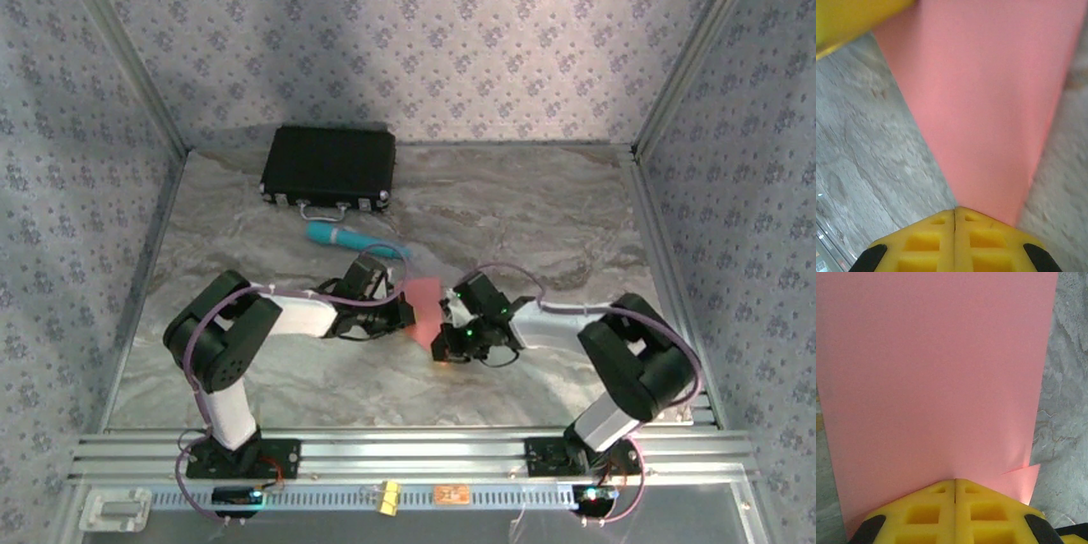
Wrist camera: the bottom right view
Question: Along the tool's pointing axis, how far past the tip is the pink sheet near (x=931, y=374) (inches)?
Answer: 0.2 inches

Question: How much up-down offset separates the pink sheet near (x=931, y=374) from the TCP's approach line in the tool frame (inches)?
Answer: 1.9 inches up

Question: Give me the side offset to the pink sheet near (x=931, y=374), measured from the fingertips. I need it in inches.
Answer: 0.3 inches left

